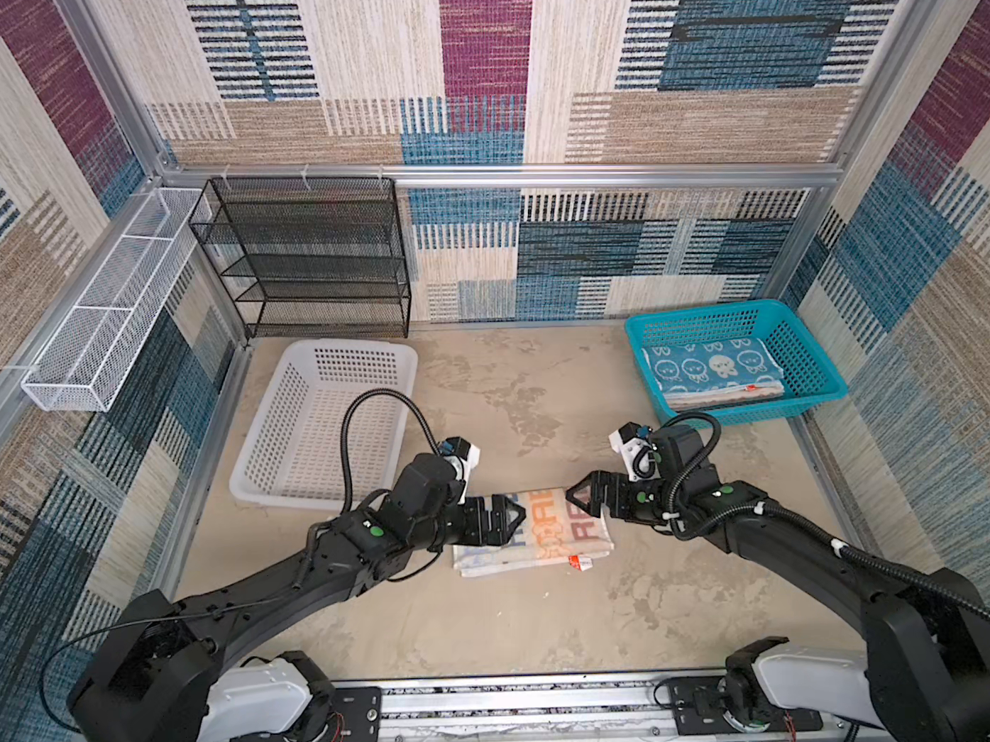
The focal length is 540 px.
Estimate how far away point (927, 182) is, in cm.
78.3
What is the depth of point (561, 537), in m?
0.895
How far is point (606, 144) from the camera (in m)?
0.940
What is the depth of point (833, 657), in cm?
55.0
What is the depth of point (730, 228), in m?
1.084
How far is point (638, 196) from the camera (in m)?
1.027
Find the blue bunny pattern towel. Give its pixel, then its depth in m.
(721, 369), 1.099 m
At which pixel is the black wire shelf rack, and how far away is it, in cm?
(298, 256), 111.9 cm
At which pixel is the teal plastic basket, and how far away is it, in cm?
(810, 378), 104.3 cm
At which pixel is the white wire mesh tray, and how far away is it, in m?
(149, 256), 0.871 m
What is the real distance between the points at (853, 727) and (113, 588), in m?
1.075
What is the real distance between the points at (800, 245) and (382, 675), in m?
1.096
